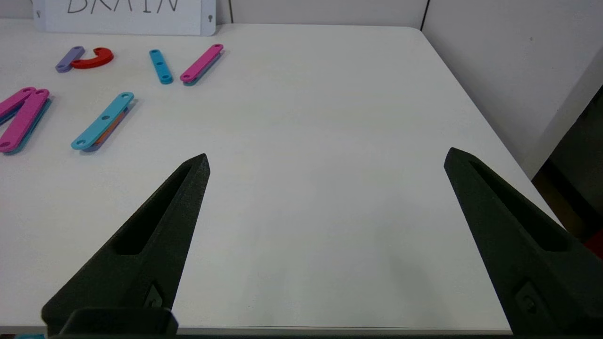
### How far apart, point to point, are pixel column 549, row 289 and pixel column 287, row 109 (mm)?
357 millimeters

### depth of pixel column 292, row 114
I need it in mm.
394 millimeters

### Tell which is farther away: pixel column 530, row 162 or pixel column 549, row 289.
pixel column 530, row 162

### Let me know the depth of pixel column 376, row 197. I need it in mm.
290 millimeters

### Quick one: depth of pixel column 523, row 287 (mm)?
80 millimeters

### Camera distance of pixel column 504, row 217 (mm)?
89 millimeters

